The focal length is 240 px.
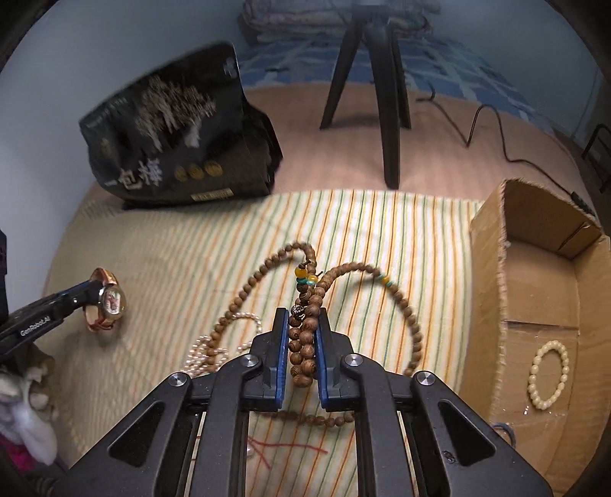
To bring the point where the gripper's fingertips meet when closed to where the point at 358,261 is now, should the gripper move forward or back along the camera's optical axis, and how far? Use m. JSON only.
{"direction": "forward", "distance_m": 0.041}

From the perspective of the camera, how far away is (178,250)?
0.205 m

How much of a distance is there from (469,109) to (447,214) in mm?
257

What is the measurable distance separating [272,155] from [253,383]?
202 millimetres

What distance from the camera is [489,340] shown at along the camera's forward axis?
8.7 cm

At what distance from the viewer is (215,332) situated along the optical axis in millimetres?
162

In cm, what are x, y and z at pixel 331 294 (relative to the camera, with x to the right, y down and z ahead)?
(2.2, 2.8, 16.2)

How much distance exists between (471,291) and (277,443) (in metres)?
0.175

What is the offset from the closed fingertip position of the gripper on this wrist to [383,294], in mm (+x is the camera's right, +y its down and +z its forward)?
(57, -9, 27)

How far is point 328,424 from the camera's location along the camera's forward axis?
0.121m

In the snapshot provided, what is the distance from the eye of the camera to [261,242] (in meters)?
0.193

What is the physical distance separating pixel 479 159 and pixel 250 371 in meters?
0.304

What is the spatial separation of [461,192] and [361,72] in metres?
0.364

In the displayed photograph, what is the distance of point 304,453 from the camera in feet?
0.372

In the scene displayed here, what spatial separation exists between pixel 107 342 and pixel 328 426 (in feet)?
0.749

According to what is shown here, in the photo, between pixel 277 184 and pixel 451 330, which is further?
pixel 277 184

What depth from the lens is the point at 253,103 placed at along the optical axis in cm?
33.1

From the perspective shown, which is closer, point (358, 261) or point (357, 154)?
point (358, 261)

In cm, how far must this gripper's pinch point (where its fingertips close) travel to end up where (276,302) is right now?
4.2

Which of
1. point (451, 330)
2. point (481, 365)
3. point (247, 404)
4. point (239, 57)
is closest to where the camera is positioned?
point (247, 404)

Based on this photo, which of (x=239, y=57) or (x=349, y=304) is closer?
(x=349, y=304)

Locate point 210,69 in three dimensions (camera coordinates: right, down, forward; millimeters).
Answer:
(-66, -134, 122)

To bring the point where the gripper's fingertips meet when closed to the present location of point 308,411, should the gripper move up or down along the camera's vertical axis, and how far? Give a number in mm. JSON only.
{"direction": "down", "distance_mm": 65}

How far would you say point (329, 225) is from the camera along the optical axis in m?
0.188

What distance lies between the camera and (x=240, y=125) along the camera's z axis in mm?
150

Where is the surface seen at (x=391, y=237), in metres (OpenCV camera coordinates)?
(0.071, -0.013, 0.174)

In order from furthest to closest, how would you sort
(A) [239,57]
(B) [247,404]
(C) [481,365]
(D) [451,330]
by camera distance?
1. (A) [239,57]
2. (D) [451,330]
3. (C) [481,365]
4. (B) [247,404]
